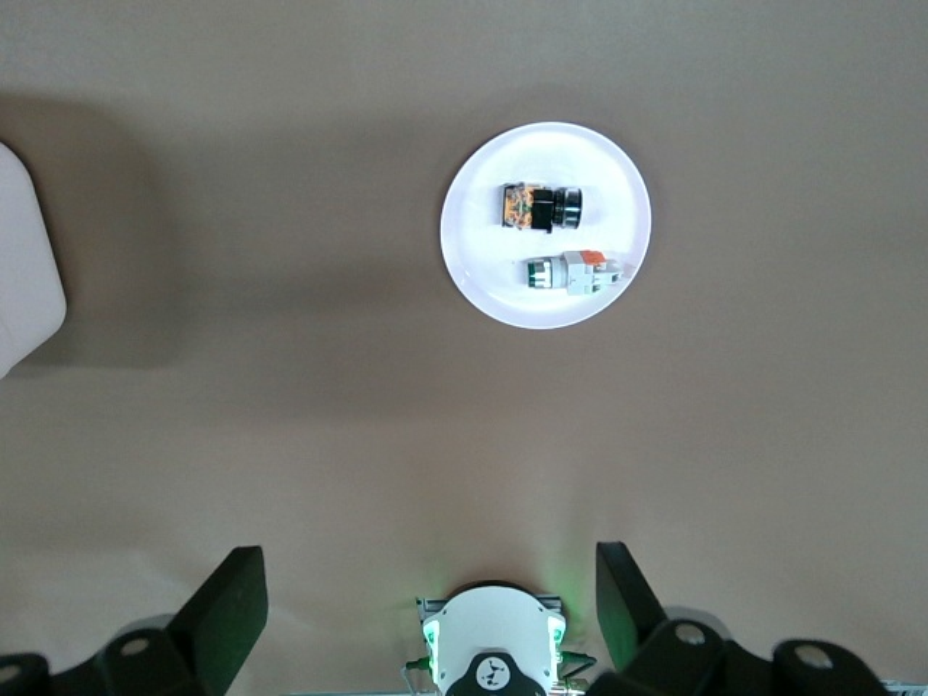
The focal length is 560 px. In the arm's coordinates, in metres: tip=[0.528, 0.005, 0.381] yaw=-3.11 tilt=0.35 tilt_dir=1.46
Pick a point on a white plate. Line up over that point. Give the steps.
White plate: pixel (558, 155)
Where the gripper would land: (470, 228)
Gap right in the image ≈ 0.076 m
Gap up in the image ≈ 0.062 m
Image right, in the arm's axes = (cos(yaw), sin(yaw)) = (cos(-3.11), sin(-3.11)) = (-1.000, -0.032)
Image up, in the arm's axes = (-sin(yaw), cos(yaw)) = (0.032, -1.000)
Move = gap right · image right + gap up · image up = 0.076 · (-1.000, -0.032) + 0.062 · (0.032, -1.000) = (-0.074, -0.064) m
New position = tip + move = (0.528, 0.005) + (-0.074, -0.064) = (0.454, -0.059) m
Distance to move = √((-0.074)² + (-0.064)²) = 0.098 m
Lined up before moving (within 0.02 m)? 0.098 ≥ 0.02, so no
